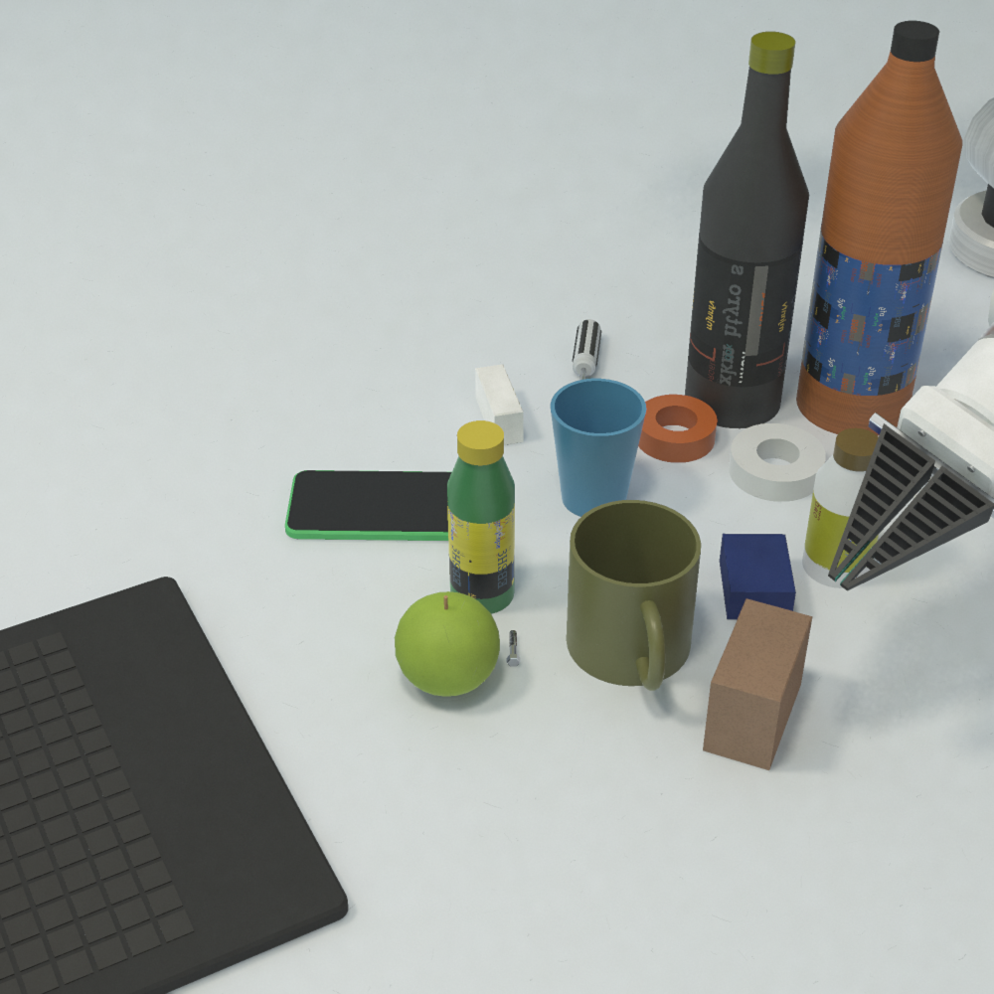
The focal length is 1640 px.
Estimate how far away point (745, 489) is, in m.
1.209
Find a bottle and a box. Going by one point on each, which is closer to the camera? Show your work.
Bottle: at (749, 251), depth ≈ 116.7 cm
Box: at (756, 684), depth ≈ 97.5 cm
Compare the depths: 97.5 < 116.7
Answer: box
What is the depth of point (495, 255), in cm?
146.2
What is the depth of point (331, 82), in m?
1.725
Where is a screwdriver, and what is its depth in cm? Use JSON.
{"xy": [586, 348], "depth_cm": 131.8}
